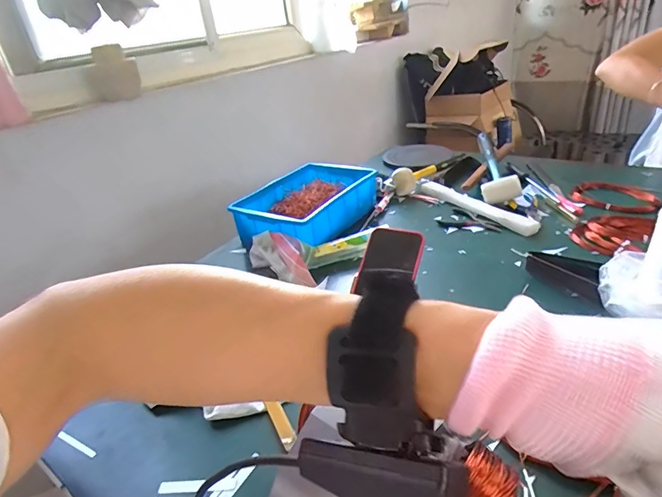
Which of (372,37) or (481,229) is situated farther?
(372,37)

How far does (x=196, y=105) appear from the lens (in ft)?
3.313

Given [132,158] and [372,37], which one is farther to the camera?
[372,37]

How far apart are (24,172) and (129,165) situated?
0.205 metres

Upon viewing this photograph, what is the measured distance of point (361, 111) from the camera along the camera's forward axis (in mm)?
1785

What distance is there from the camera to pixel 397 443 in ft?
0.583

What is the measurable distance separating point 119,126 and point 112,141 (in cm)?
4.2

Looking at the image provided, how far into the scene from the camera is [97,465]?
0.469m

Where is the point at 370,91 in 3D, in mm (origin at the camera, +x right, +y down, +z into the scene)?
(161, -647, 1773)

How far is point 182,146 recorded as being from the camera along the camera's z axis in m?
1.064

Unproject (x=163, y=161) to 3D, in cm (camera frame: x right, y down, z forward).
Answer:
(-41.7, -21.5, 106.9)

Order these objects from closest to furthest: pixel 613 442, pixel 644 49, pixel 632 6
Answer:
1. pixel 613 442
2. pixel 644 49
3. pixel 632 6

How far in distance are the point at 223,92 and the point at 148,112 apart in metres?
0.214

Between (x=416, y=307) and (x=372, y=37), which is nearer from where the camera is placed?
(x=416, y=307)

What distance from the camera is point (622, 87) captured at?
944 mm

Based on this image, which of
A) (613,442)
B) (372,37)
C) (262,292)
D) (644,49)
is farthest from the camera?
(372,37)

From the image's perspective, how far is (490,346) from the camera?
148 mm

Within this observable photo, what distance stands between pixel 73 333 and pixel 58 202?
38.35 inches

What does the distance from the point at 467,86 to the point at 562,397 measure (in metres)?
1.905

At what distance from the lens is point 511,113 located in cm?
189.4

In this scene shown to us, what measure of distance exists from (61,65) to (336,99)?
946 millimetres

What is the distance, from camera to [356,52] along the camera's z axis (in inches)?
64.11

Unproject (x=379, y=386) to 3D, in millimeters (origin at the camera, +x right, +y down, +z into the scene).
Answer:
(18, 53, 165)
